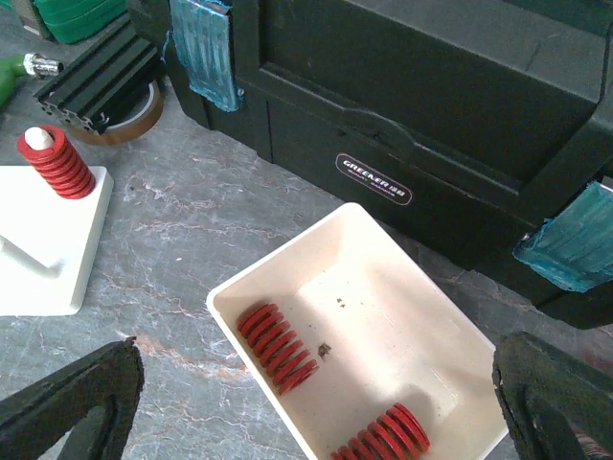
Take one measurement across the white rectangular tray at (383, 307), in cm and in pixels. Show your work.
True size ~ 10.9 cm
Edge pixels: (282, 418), (453, 304)
Size in pixels = sqrt((453 - 282)**2 + (418 - 304)**2) = 206 px
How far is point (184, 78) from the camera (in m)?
0.287
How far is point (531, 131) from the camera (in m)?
0.170
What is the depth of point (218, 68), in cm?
24.1
